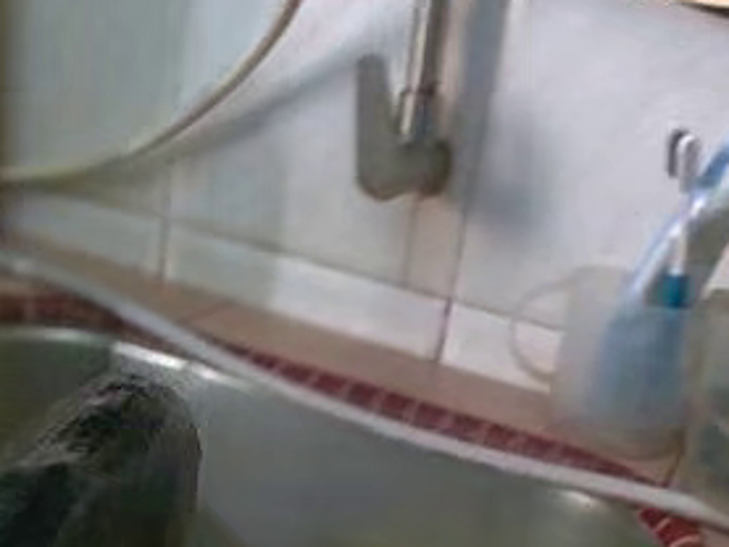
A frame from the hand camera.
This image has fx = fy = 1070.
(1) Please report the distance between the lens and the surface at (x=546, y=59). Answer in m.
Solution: 0.552 meters, roughly.
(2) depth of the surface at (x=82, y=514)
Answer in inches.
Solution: 2.8 inches or so.
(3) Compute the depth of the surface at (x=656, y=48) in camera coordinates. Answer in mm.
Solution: 528 millimeters from the camera.
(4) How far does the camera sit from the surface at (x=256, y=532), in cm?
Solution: It's 56.7 centimeters away.
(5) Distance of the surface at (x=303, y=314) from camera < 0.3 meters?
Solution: No
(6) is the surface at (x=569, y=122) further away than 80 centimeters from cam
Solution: No
